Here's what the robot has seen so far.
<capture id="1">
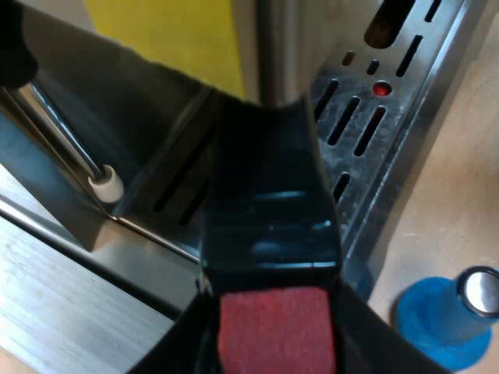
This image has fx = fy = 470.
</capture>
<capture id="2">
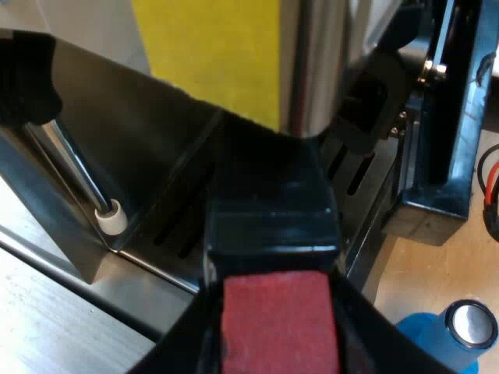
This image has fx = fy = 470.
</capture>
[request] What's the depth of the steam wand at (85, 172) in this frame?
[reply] 200 millimeters.
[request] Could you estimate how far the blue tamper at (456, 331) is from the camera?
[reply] 219 millimeters.
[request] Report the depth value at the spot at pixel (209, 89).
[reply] 73 millimeters.
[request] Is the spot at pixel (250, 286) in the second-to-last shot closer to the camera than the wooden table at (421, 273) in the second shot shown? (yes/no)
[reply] Yes.
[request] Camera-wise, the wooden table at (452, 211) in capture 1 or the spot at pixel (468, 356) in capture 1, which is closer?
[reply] The spot at pixel (468, 356) in capture 1.
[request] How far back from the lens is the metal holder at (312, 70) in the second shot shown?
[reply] 64 millimeters.
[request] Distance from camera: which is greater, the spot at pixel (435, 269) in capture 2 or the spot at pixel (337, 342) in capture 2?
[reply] The spot at pixel (435, 269) in capture 2.
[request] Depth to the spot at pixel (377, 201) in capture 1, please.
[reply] 248 millimeters.
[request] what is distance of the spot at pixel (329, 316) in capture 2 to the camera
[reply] 81 millimeters.
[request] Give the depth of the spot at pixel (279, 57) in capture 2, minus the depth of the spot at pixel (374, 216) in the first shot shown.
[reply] -183 millimeters.
